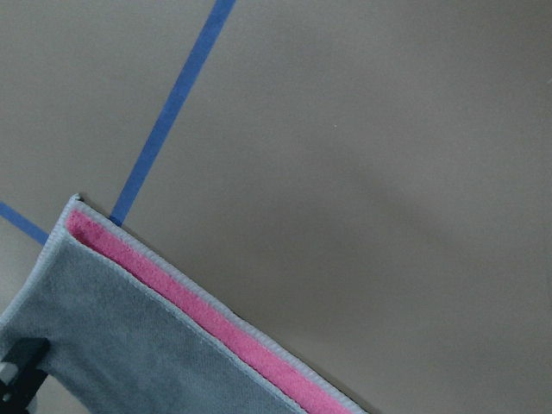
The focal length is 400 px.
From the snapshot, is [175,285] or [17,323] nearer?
[175,285]

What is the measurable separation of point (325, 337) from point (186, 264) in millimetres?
99

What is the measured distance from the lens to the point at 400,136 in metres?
0.215

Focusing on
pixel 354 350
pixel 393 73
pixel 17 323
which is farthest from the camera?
pixel 17 323

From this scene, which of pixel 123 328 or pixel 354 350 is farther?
pixel 123 328

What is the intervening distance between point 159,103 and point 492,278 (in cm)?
21.6

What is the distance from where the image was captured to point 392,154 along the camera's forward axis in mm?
218

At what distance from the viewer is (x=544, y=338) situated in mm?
217

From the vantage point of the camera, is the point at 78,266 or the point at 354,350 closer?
the point at 354,350

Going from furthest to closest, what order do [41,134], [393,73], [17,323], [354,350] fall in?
1. [17,323]
2. [41,134]
3. [354,350]
4. [393,73]

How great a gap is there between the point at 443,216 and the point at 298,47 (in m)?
0.122

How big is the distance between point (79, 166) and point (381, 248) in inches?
7.82

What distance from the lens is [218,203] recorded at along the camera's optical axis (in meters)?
0.245

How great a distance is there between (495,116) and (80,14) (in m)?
0.245

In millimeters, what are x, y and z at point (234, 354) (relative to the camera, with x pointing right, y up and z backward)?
(-27, -96, -257)

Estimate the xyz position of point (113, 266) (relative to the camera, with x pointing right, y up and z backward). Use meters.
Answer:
(-0.108, -0.040, -0.265)

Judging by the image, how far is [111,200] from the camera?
261mm

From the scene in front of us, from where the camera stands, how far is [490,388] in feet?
0.749

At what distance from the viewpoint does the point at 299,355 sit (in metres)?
0.250

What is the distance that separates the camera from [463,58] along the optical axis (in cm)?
20.2

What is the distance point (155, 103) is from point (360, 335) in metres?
0.187

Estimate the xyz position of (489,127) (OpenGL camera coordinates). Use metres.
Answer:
(0.110, 0.040, -0.205)

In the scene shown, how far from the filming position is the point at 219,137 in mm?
237
